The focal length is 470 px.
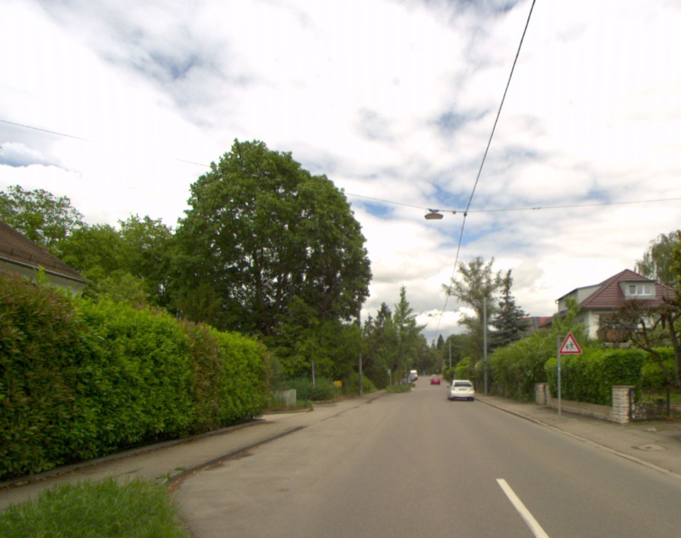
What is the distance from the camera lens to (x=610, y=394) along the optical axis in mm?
13164

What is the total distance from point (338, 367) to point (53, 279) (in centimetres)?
1977

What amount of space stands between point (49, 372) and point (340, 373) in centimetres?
2843

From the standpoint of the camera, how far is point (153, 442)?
10815 millimetres

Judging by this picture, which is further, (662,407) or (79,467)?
(662,407)

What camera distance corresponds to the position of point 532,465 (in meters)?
7.85

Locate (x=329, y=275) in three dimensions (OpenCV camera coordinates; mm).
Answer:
(-680, 844, 45926)

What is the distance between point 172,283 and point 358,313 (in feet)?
51.6

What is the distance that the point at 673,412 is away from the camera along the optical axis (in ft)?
43.0

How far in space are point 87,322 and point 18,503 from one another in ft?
11.0

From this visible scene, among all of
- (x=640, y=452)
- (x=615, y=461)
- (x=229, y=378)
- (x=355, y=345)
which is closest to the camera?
(x=615, y=461)

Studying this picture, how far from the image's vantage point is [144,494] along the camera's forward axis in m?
6.15

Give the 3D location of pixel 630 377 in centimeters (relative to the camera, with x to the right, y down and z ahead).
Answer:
(895, 318, 1292)

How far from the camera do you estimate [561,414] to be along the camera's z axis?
55.8ft

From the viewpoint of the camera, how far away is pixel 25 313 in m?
7.62

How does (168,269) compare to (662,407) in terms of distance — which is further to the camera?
(168,269)

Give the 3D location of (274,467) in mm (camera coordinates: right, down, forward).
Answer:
(-1294, 3899, 9021)

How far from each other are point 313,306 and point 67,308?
3536cm

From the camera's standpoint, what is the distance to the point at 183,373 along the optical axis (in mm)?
11706

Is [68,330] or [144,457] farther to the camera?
[144,457]

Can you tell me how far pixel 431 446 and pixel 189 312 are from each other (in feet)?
90.0

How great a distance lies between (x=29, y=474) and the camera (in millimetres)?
7390

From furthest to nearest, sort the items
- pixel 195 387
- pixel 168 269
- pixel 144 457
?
pixel 168 269, pixel 195 387, pixel 144 457
